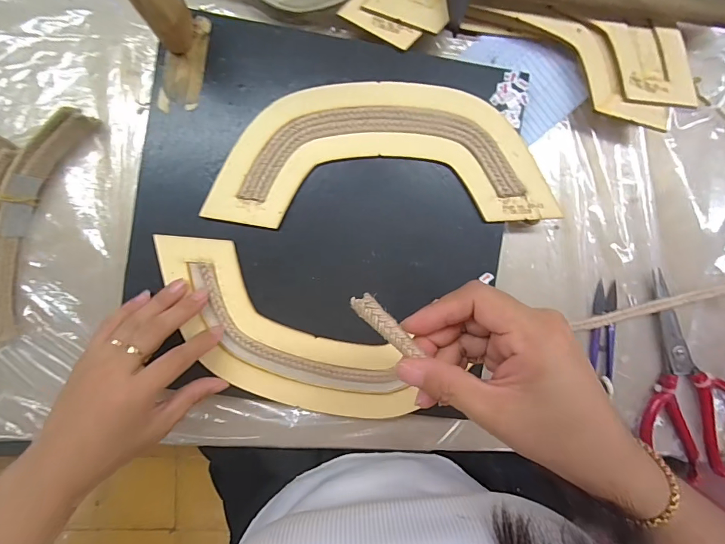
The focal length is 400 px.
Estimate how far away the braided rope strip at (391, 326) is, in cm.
21.3
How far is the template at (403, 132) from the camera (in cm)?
32.7
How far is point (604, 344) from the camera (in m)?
0.35
